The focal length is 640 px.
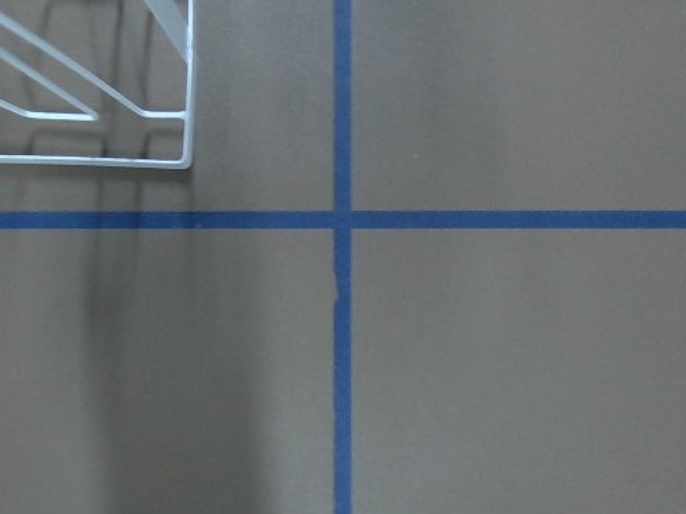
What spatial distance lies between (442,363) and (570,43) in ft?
0.63

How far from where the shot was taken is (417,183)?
36.1 centimetres

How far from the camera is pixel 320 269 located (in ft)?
1.18

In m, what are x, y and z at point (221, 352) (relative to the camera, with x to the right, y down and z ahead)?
(-0.068, 0.054, 0.355)

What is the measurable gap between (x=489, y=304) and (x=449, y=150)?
0.09 metres

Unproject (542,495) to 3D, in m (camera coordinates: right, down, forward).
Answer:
(0.109, 0.131, 0.356)

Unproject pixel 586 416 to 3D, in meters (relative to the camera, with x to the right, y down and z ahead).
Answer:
(0.133, 0.088, 0.358)

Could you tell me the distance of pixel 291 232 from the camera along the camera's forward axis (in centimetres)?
35.9

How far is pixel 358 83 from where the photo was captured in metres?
0.36

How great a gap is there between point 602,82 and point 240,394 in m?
0.27

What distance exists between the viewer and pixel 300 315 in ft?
1.17

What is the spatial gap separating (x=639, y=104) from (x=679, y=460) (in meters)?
0.20

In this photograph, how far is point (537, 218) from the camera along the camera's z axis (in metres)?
0.36

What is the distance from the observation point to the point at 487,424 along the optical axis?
0.36 metres

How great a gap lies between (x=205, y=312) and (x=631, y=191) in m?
0.25

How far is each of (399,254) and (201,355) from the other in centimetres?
12.5

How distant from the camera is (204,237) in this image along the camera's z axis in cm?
35.8

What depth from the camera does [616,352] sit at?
0.36 meters
